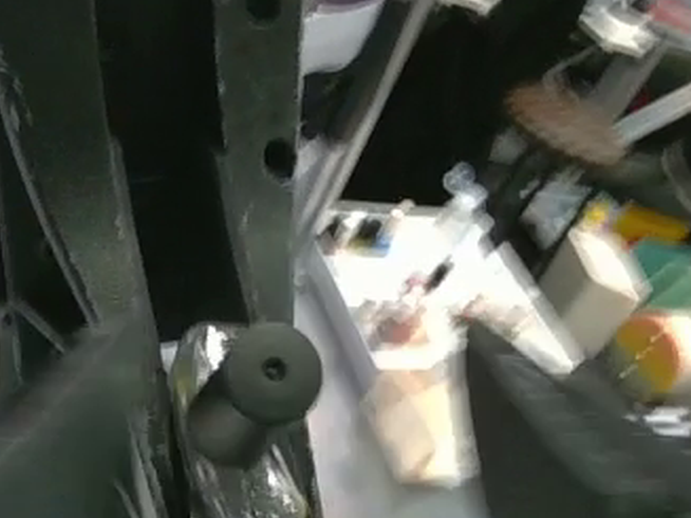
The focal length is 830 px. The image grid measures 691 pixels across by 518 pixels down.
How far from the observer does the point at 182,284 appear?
21.1cm

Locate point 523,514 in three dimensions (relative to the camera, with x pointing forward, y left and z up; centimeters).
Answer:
(9.8, -2.0, -3.0)

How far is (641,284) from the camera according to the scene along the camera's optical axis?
2408 mm

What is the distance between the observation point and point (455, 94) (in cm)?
212.3

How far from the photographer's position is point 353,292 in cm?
91.2

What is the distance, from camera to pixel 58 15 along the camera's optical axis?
0.163 m

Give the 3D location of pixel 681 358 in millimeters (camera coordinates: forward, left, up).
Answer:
(2244, -888, -262)

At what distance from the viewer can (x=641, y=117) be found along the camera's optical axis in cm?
289.9

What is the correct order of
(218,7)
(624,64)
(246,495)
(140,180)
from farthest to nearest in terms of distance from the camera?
(624,64), (140,180), (218,7), (246,495)

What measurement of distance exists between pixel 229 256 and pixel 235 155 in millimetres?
22

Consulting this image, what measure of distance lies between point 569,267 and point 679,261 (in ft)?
1.482

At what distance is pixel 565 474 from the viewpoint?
0.083m

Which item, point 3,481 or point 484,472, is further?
point 484,472

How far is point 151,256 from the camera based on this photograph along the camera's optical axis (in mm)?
205

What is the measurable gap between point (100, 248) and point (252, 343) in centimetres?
5.9

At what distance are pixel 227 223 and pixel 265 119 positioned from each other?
25 mm

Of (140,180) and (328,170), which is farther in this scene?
(328,170)

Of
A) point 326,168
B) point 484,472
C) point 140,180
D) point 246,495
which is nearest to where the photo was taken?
point 484,472

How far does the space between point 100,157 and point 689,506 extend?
0.438ft

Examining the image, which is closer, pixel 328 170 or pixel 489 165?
pixel 328 170

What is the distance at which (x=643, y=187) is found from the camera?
3005 millimetres

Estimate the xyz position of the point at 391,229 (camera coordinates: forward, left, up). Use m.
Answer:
(1.002, -0.054, 0.036)

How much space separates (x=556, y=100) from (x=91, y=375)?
2179 mm
